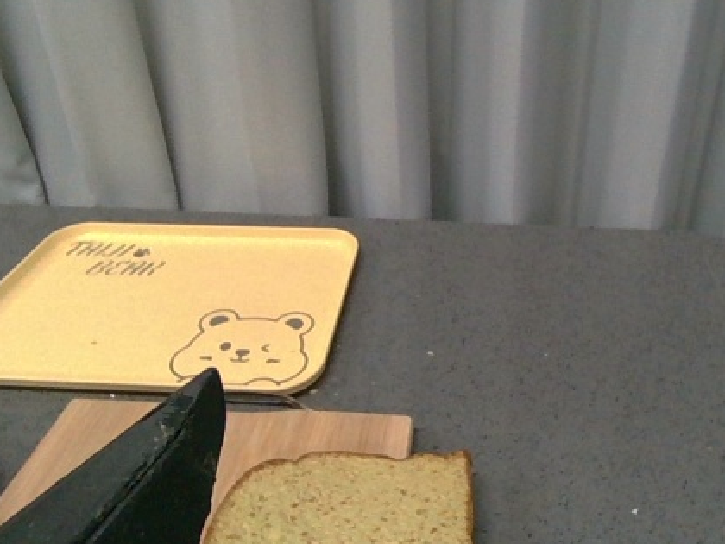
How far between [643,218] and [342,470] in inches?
17.55

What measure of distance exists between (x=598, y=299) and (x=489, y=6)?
0.290 meters

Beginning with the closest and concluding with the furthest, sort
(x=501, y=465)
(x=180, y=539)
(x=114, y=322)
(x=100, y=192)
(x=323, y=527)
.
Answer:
1. (x=180, y=539)
2. (x=323, y=527)
3. (x=501, y=465)
4. (x=114, y=322)
5. (x=100, y=192)

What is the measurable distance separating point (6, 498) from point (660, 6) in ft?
2.044

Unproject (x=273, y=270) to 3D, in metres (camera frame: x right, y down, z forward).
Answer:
(-0.082, -0.002, 0.657)

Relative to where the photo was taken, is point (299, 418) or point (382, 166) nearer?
point (299, 418)

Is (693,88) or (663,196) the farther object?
(663,196)

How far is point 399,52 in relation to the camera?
25.11 inches

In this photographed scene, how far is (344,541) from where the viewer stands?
37.8 centimetres

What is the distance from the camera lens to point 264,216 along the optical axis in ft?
2.460

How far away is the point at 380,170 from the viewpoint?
71.6cm

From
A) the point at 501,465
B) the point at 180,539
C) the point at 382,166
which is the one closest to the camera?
the point at 180,539

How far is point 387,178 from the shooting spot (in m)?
0.718

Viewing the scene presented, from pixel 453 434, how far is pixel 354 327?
0.143 metres

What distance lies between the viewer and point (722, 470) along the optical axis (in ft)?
1.397

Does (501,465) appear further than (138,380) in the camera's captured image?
No

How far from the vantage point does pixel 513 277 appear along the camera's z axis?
2.055 feet

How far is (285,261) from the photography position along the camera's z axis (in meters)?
0.668

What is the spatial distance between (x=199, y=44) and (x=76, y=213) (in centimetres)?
24.6

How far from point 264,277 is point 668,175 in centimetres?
41.3

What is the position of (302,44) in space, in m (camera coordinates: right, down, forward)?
(-0.057, -0.219, 0.658)

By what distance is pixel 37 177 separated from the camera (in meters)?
0.789

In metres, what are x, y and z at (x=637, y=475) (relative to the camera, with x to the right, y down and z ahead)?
(0.176, 0.131, 0.430)
